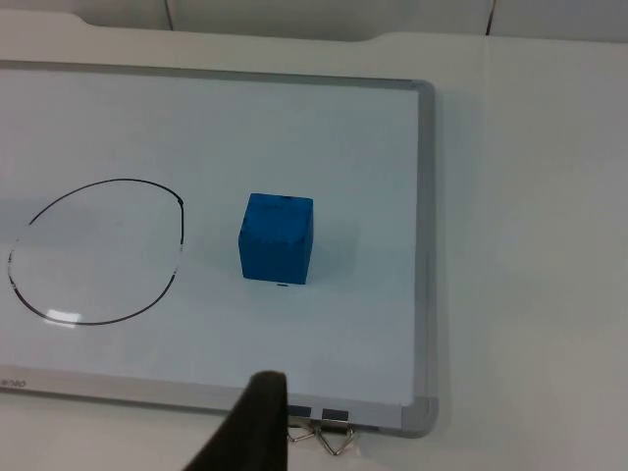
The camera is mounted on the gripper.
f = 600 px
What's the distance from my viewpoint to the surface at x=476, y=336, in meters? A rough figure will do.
around 0.45 meters
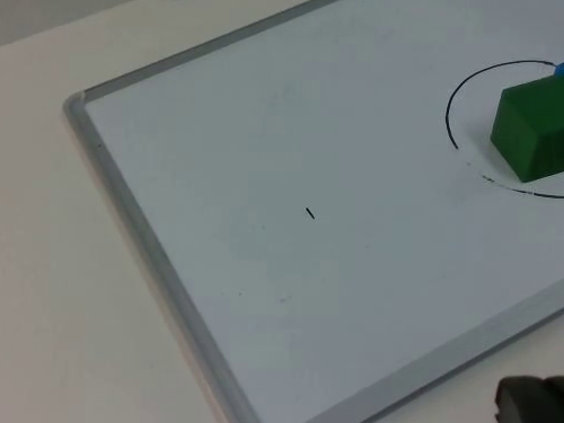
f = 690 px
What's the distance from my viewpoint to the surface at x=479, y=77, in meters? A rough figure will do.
around 0.60 meters
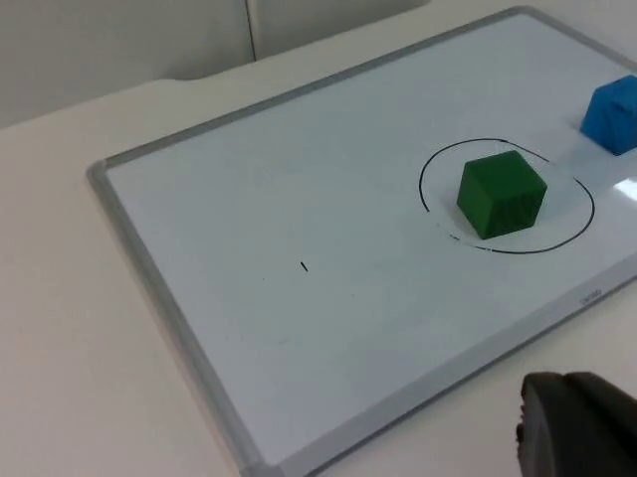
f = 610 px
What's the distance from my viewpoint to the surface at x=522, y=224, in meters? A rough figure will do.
around 0.53 meters
